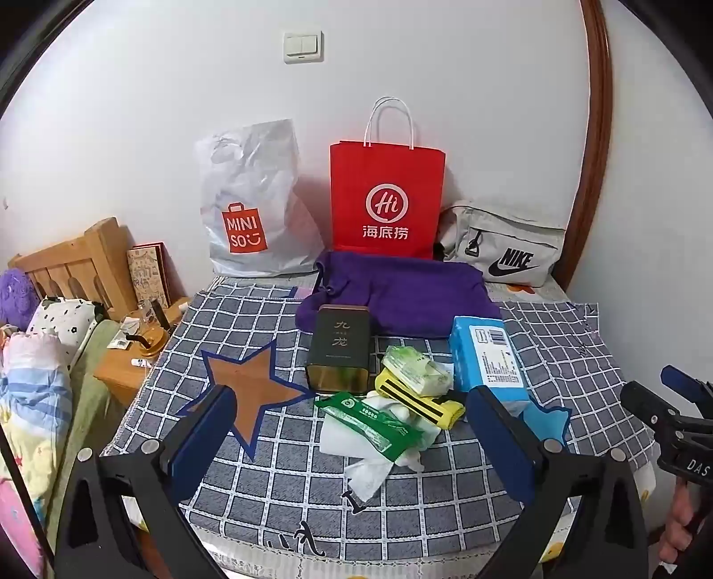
Q: Estimate depth: the bedside stand at column 129, row 370. A rough figure will do. Use a full sentence.
A: In this image, the depth of the bedside stand at column 129, row 370 is roughly 545 mm.
Q: Estimate depth: the green wipes pack at column 379, row 423. A rough figure will do. Use a full sentence.
A: In this image, the depth of the green wipes pack at column 379, row 423 is roughly 276 mm.
Q: Estimate depth: the purple cloth bag at column 401, row 296. A rough figure will do. Use a full sentence.
A: In this image, the depth of the purple cloth bag at column 401, row 296 is roughly 535 mm.
Q: Estimate depth: the pale green tissue pack at column 415, row 368. A rough figure will do. Use a full sentence.
A: In this image, the depth of the pale green tissue pack at column 415, row 368 is roughly 292 mm.
Q: Estimate depth: the checked cloth at column 579, row 356. A rough figure will do. Use a full sentence.
A: In this image, the depth of the checked cloth at column 579, row 356 is roughly 399 mm.
Q: Estimate depth: the grey Nike bag at column 504, row 245. A rough figure will do. Use a full sentence.
A: In this image, the depth of the grey Nike bag at column 504, row 245 is roughly 541 mm.
Q: The red paper bag at column 386, row 201 or the white MINISO plastic bag at column 254, row 205: which one is nearer the camera? Use a full sentence.
A: Comparing the red paper bag at column 386, row 201 and the white MINISO plastic bag at column 254, row 205, the smaller distance from the camera belongs to the white MINISO plastic bag.
